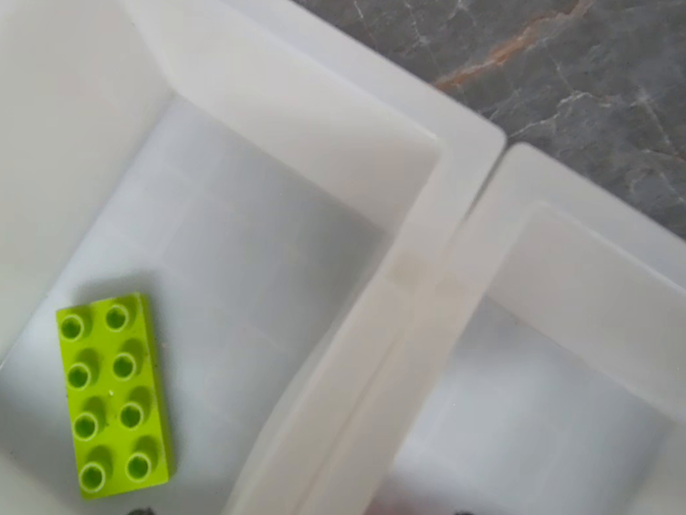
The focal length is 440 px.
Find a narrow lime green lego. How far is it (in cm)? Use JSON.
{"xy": [108, 344], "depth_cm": 15.6}
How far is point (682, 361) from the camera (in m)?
0.12
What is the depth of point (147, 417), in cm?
15.4
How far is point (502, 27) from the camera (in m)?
0.18
